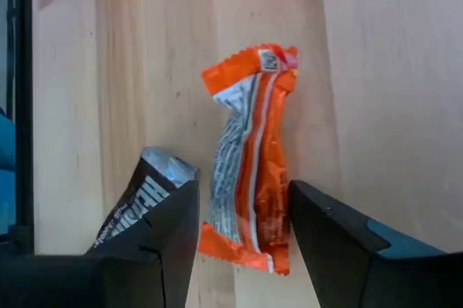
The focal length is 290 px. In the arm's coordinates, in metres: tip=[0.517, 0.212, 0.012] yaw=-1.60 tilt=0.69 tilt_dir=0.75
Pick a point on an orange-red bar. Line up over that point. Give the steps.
Orange-red bar: pixel (249, 199)
Where the gripper would land: (253, 197)
Error right in the picture ≈ 0.005 m
Error up in the picture ≈ 0.000 m
Picture right, in the arm's axes = (cos(yaw), sin(yaw)) = (cos(-1.60), sin(-1.60)) = (-0.029, -1.000)
Picture up, in the arm's axes = (-sin(yaw), cos(yaw)) = (1.000, -0.029)
Move = error right * picture right + error up * picture up = 0.005 * (-0.029, -1.000) + 0.000 * (1.000, -0.029) = (0.000, -0.005) m
Target = tip + move = (0.517, 0.212) + (0.000, -0.005) = (0.517, 0.207) m
Length of the move = sqrt(0.000^2 + (-0.005)^2) = 0.005 m
Lined up already (within 0.02 m)? 0.005 < 0.02, so yes
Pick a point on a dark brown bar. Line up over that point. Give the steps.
Dark brown bar: pixel (141, 203)
Where the gripper would land: (253, 197)
Error right in the picture ≈ -0.051 m
Error up in the picture ≈ -0.003 m
Picture right, in the arm's axes = (cos(yaw), sin(yaw)) = (cos(-1.60), sin(-1.60)) = (-0.029, -1.000)
Picture up, in the arm's axes = (-sin(yaw), cos(yaw)) = (1.000, -0.029)
Move = error right * picture right + error up * picture up = -0.051 * (-0.029, -1.000) + (-0.003) * (1.000, -0.029) = (-0.002, 0.051) m
Target = tip + move = (0.517, 0.212) + (-0.002, 0.051) = (0.515, 0.263) m
Length of the move = sqrt((-0.002)^2 + 0.051^2) = 0.051 m
Lined up already (within 0.02 m)? 0.051 >= 0.02, so no
